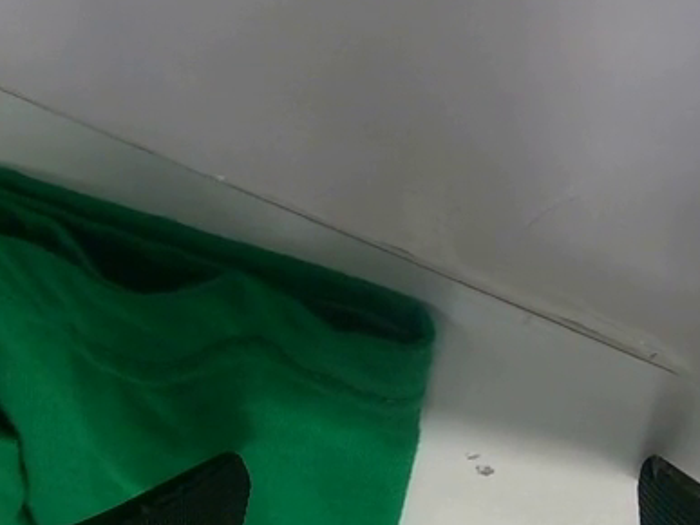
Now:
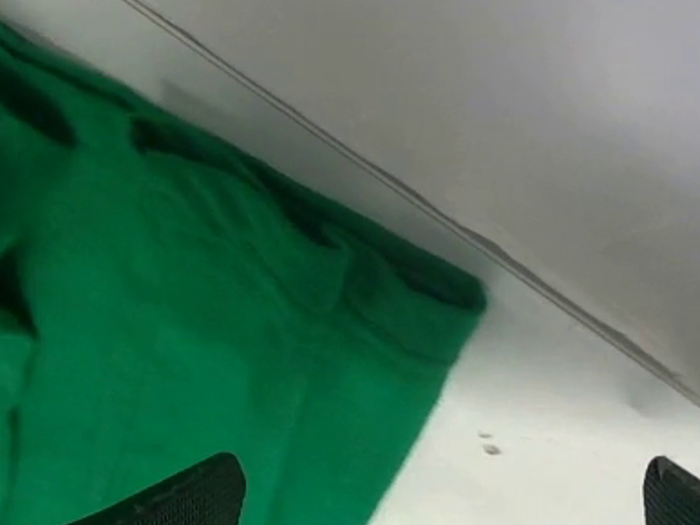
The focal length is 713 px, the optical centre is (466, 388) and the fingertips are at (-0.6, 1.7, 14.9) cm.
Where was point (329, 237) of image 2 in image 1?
[232, 282]
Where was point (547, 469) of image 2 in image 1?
[554, 483]
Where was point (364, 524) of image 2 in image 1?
out of view
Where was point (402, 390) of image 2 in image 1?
[376, 432]
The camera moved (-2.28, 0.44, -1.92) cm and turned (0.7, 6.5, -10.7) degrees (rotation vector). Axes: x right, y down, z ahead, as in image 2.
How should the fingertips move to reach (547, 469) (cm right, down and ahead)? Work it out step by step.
In image 1: (554, 483)
Lens distortion: small
With the camera's turn undone = (554, 483) rotated by (-0.7, -6.5, 10.7) degrees = (453, 498)
Shift in x = 453 − 547 = -94 px
Pixels from centre = 453 − 466 = -13 px
Depth = (focal length × move right − pixels from centre × move ahead) / shift = (713 × (-2.28) − (-13) × (-1.92)) / (-94) = (-1625.64 − 24.96) / (-94) = -1650.6 / (-94) = 17.6 cm
Right of the camera = (x − centre x) × depth / focal length = (547 − 466) × 17.6 / 713 = 2.0 cm
Down from the camera = (y − centre y) × depth / focal length = (469 − 388) × 17.6 / 713 = 2.0 cm
From the fingertips = (right, down, depth) − fingertips = (2.0, 2.0, 17.6) − (-0.6, 1.7, 14.9) = (2.6, 0.3, 2.7) cm
Would the fingertips close on that exact spot? no
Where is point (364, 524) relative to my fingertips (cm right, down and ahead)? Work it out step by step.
In image 1: out of view, so can't triangulate
Estimated depth ≈ 20.0 cm
Right of the camera = (x − centre x) × depth / focal length = (364 − 466) × 20.0 / 713 = -2.9 cm
Down from the camera = (y − centre y) × depth / focal length = (524 − 388) × 20.0 / 713 = 3.8 cm
From the fingertips = (right, down, depth) − fingertips = (-2.9, 3.8, 20.0) − (-0.6, 1.7, 14.9) = (-2.3, 2.1, 5.1) cm
Would the fingertips close on that exact spot? no
